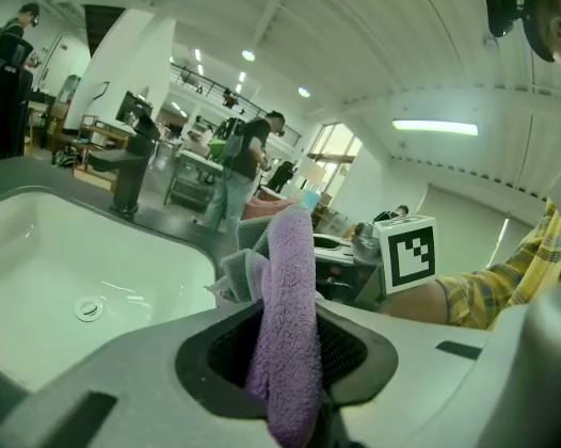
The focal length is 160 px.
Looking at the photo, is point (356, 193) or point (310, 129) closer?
point (356, 193)

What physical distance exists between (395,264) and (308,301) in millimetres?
119

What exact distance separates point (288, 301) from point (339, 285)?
11.5cm

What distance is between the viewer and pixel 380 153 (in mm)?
3375

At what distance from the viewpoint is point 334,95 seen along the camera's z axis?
245.6cm

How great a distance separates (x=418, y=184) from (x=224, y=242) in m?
4.170

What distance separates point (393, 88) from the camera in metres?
1.568

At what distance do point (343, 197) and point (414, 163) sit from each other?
2129 millimetres

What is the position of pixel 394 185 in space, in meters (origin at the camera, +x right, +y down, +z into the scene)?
(2.763, -0.936, 3.405)

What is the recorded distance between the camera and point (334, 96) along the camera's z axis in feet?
8.092

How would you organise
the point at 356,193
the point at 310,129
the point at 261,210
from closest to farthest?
the point at 261,210, the point at 356,193, the point at 310,129

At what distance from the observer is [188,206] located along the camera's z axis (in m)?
2.367

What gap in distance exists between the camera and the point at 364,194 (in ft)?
13.328

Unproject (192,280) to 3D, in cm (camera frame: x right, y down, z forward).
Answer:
(-14.7, 9.4, 24.3)

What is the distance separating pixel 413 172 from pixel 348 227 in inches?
84.06

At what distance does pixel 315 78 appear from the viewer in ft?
7.276

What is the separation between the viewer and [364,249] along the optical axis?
17.1 cm

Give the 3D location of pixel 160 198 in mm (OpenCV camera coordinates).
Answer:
(-1758, -361, 2029)

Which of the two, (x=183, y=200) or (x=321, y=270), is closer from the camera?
(x=321, y=270)

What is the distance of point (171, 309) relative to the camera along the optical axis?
0.176 meters

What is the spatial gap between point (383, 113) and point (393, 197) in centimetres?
195.9

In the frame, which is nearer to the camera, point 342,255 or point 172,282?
point 342,255

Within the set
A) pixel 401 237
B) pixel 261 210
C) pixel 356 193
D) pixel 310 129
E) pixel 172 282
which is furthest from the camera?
pixel 310 129
